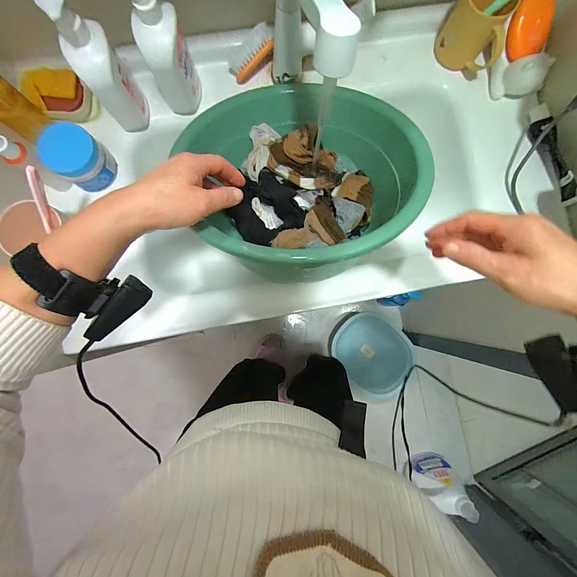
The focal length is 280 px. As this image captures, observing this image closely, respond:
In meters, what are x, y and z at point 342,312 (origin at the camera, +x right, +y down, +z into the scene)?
(0.259, 0.117, 1.334)

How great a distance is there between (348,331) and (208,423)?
942 mm

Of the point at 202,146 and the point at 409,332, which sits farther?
the point at 409,332

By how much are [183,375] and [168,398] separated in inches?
4.47

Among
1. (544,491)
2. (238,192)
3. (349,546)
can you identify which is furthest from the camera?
(544,491)

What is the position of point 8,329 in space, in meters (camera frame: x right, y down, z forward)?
(-0.214, 0.032, 0.213)

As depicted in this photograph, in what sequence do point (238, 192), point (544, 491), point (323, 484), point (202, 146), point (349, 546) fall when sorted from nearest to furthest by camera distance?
point (349, 546) → point (323, 484) → point (238, 192) → point (202, 146) → point (544, 491)

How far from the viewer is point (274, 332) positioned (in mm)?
1296

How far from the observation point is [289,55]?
464 mm

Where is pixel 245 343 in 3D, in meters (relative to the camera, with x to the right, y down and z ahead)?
(-0.198, 0.253, 1.280)

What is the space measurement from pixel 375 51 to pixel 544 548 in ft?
5.261

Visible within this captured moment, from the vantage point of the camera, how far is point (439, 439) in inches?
50.54

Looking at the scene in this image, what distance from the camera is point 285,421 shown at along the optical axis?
0.415 metres

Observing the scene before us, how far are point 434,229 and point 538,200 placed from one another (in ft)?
1.262

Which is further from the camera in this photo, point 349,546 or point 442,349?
point 442,349

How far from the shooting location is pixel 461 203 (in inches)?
21.11

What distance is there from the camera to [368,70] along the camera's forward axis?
525 mm

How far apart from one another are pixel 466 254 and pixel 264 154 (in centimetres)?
40.1

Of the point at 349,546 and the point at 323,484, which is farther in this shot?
the point at 323,484

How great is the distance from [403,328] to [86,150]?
1256 mm

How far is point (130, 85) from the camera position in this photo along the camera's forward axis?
1.447 feet

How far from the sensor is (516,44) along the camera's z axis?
1.588 ft

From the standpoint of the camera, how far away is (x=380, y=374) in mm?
1299
